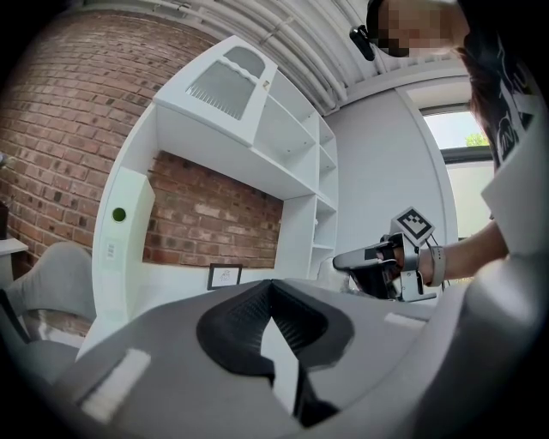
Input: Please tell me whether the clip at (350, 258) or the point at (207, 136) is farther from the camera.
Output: The point at (207, 136)
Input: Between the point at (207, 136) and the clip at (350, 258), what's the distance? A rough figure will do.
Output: 47cm
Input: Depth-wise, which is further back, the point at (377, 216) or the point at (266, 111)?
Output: The point at (377, 216)
